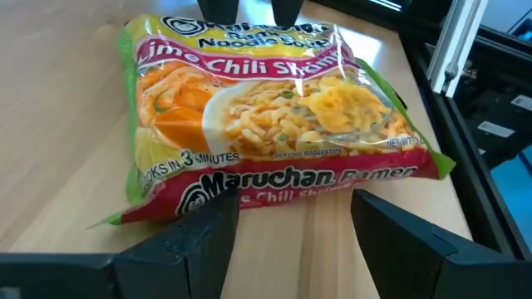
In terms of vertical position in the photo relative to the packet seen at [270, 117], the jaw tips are further down.
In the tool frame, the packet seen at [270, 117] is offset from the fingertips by 9 millimeters to the left, 32 millimeters up and 9 millimeters forward.
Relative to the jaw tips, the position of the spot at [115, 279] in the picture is lower.
